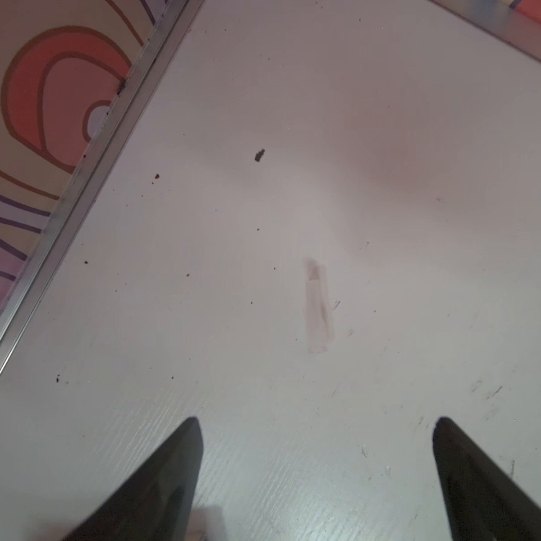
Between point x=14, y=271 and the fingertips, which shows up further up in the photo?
Point x=14, y=271.

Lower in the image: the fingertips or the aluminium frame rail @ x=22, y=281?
The fingertips.

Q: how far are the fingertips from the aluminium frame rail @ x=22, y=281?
0.287 m.

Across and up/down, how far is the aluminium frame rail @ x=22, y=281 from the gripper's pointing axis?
Left 0.240 m, then down 0.034 m.

